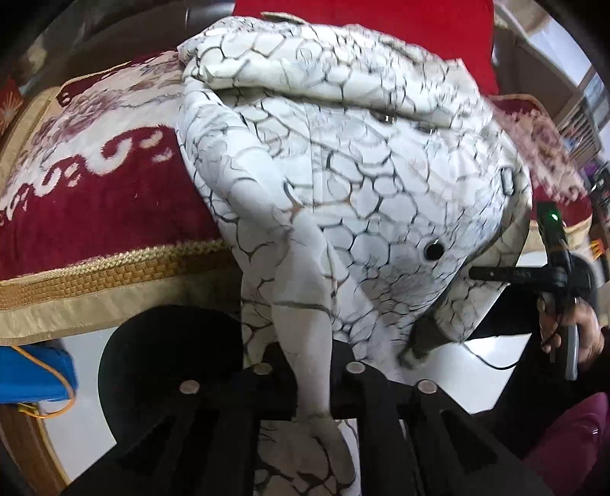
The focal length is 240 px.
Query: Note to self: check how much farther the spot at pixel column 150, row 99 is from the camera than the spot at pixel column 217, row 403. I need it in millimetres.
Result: 106
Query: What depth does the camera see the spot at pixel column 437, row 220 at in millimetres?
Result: 184
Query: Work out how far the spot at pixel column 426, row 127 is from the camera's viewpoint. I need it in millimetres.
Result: 173
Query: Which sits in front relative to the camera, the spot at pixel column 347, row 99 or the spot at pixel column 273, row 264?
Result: spot at pixel column 273, row 264
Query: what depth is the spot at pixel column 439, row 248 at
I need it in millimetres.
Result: 198
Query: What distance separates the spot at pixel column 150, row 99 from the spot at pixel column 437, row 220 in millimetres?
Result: 316
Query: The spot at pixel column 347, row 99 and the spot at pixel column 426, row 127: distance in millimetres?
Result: 85
